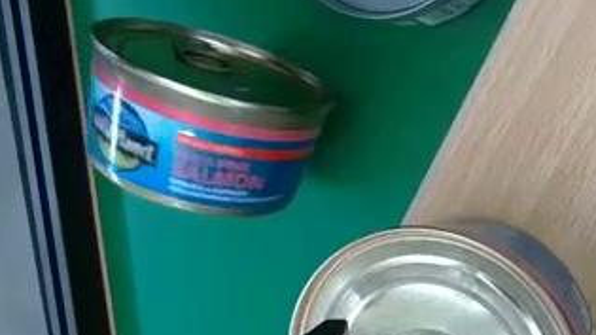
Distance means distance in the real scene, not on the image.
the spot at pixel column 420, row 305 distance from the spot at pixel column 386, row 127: 11.2 centimeters
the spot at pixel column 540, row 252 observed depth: 16.5 centimeters
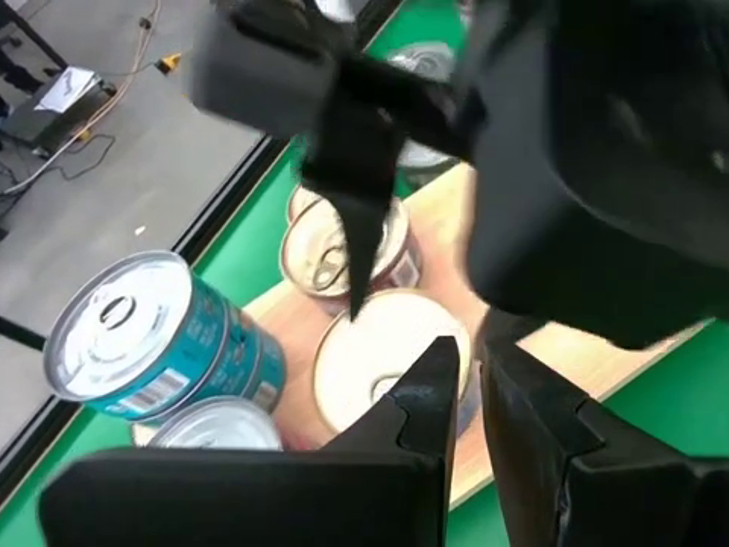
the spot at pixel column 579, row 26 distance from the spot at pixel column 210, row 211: 45.1 centimeters
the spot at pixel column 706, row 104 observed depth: 8.4 centimeters
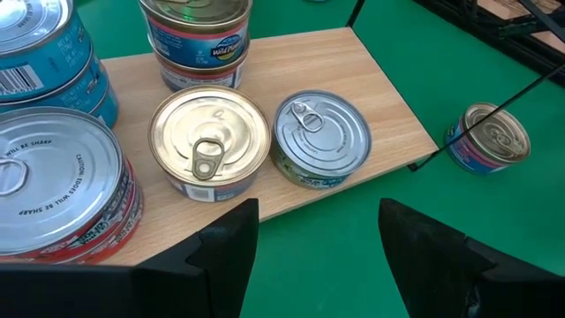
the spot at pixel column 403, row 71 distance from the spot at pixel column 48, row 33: 41.6 centimeters
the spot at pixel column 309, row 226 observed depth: 28.4 centimeters
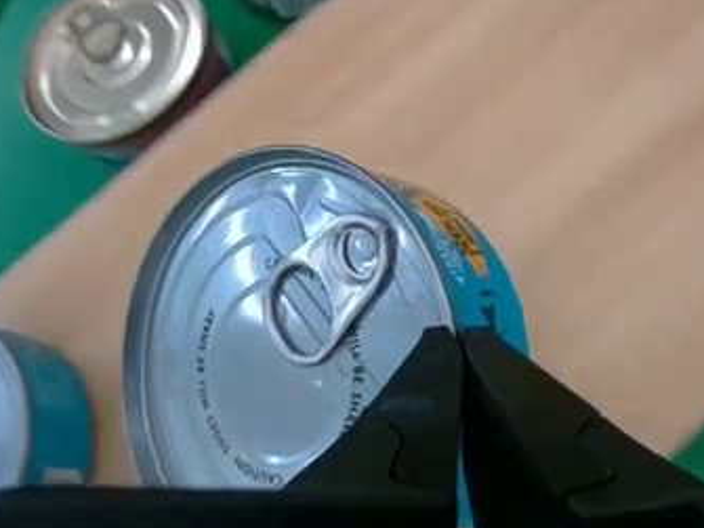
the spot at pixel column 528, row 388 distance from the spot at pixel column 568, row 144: 14.6 centimeters
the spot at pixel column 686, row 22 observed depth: 21.1 centimeters
